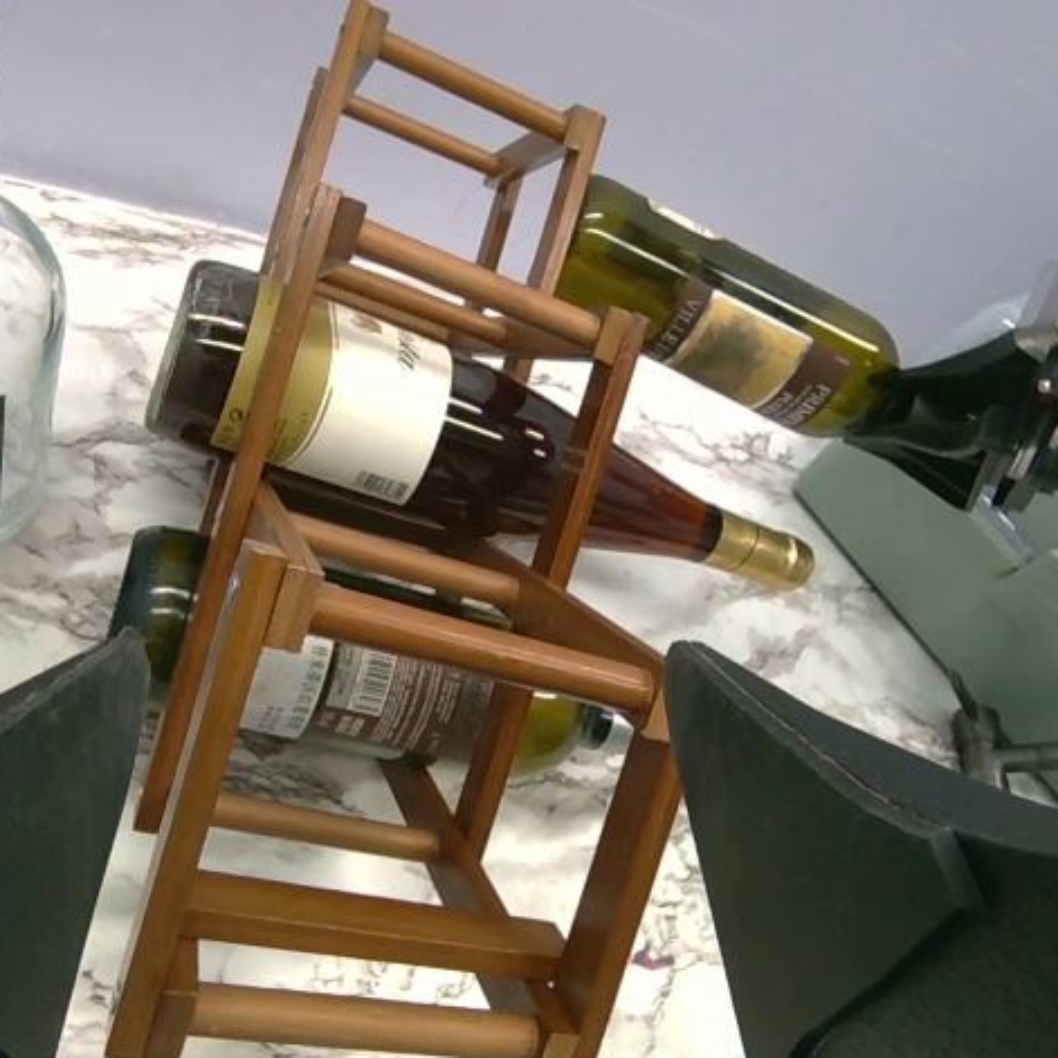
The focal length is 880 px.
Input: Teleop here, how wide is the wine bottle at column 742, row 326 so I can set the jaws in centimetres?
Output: 6.8 cm
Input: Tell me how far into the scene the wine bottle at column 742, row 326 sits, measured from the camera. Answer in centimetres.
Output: 45.6 cm
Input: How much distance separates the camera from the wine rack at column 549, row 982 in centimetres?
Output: 25.7 cm
